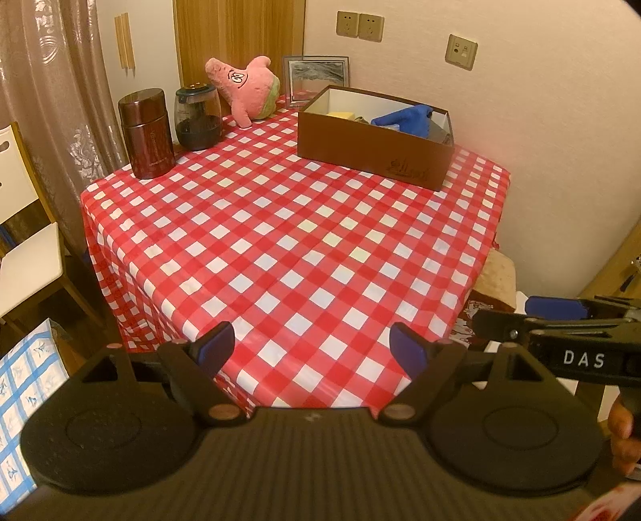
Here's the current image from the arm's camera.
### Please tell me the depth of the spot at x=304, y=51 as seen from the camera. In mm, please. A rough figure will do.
The spot at x=304, y=51 is at a depth of 914 mm.

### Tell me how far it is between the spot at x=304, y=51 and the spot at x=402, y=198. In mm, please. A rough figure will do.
The spot at x=304, y=51 and the spot at x=402, y=198 are 741 mm apart.

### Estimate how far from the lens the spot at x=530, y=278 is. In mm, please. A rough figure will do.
The spot at x=530, y=278 appears at a camera distance of 848 mm.

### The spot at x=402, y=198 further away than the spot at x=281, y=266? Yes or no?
Yes.

